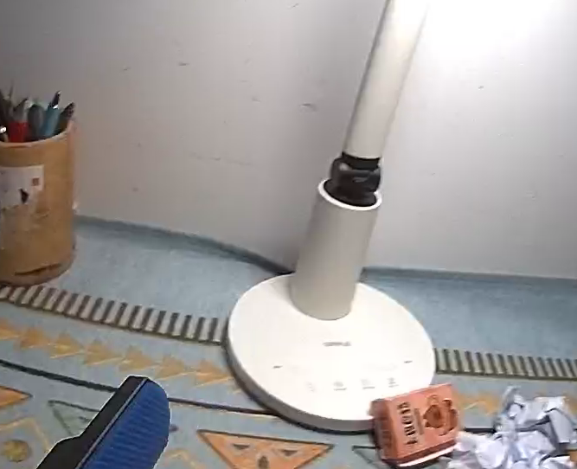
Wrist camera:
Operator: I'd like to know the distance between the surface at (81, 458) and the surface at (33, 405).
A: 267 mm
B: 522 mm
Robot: A: 267 mm
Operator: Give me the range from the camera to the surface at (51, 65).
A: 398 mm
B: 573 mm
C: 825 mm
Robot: A: 398 mm
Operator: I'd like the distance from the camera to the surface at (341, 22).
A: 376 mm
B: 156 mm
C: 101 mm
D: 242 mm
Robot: A: 376 mm
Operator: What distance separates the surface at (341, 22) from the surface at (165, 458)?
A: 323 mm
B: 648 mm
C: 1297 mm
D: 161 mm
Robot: A: 323 mm
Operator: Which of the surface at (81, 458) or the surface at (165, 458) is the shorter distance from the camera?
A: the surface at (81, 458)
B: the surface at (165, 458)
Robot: A: the surface at (81, 458)
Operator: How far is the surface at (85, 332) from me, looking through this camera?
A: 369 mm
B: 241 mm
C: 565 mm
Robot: A: 369 mm
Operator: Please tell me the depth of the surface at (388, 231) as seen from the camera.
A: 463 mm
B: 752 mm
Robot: A: 463 mm
